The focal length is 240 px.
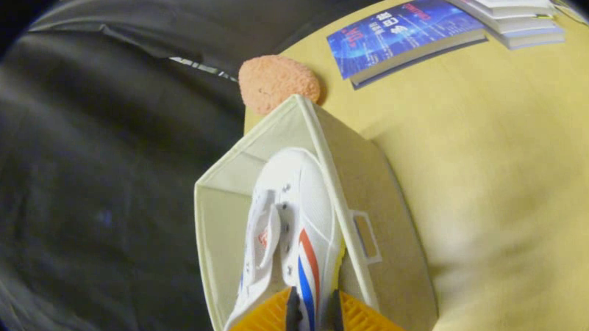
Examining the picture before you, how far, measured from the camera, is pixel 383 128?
0.33 meters

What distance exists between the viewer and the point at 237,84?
2.597ft

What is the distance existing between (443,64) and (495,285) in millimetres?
349

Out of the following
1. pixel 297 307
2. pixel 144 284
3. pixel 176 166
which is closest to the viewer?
pixel 297 307

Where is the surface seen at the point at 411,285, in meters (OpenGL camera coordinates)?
(0.099, -0.114, -0.163)

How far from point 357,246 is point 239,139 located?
66.0cm

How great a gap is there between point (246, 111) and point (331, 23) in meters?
0.35

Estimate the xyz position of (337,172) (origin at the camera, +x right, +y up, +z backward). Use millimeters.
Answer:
(28, -5, -160)

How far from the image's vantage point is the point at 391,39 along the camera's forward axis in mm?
320

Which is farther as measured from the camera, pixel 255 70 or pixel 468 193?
pixel 255 70

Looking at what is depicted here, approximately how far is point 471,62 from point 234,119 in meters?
0.66

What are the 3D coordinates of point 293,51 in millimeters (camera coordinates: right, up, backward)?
(-10, 352, -581)

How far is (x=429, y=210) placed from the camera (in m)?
0.25

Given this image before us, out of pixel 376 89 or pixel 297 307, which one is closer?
pixel 297 307

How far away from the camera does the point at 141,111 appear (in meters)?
0.54

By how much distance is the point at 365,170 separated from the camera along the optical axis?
0.21 metres

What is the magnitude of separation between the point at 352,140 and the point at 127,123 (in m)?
0.57

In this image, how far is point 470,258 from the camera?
0.20 m

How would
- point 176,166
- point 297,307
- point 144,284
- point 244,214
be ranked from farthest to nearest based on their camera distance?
point 176,166, point 144,284, point 244,214, point 297,307

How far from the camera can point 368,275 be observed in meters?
0.12

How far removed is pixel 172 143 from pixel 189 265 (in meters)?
0.36

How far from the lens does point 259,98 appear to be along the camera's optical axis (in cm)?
42.1

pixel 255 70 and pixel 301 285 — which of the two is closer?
pixel 301 285
